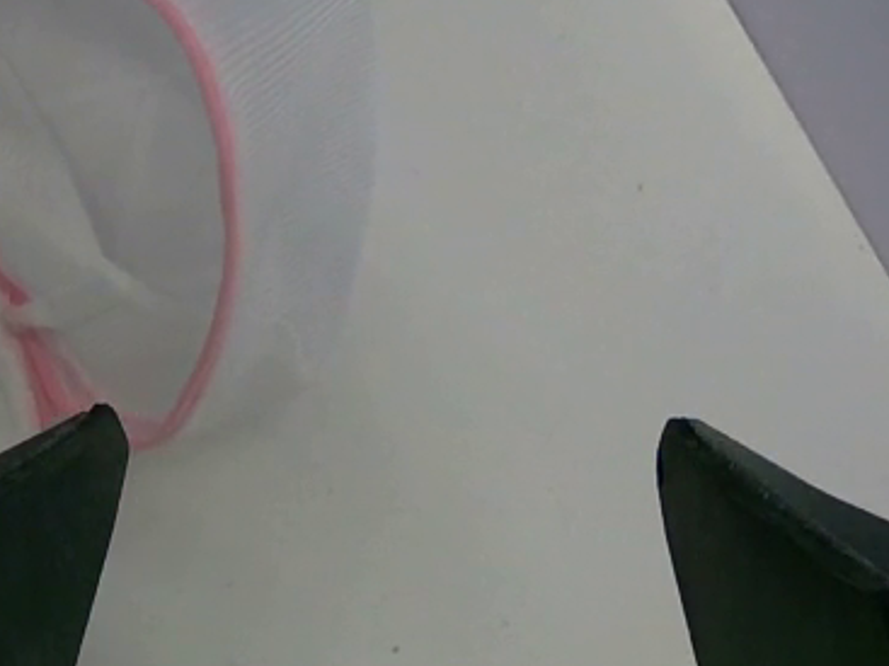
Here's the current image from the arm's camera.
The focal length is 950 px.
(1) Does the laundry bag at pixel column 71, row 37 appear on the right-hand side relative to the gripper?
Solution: no
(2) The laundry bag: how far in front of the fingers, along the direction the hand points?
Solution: around 19.5 centimeters
